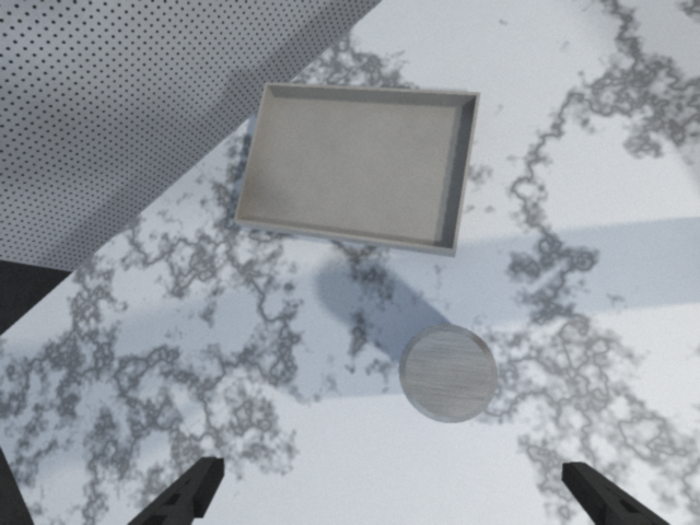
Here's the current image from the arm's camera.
distance the tray seen at [360, 165] to the can seen at [447, 373] (centimetres):
23.4
farther from lens, the tray seen at [360, 165] or the can seen at [447, 373]:
tray
the point at [475, 265] camera range (centimetres):
35.8
Euclidean the point at [475, 265]–the point at [549, 46] (centimetres):
21.5
depth reading for the point at [688, 384] (centimetres):
31.0
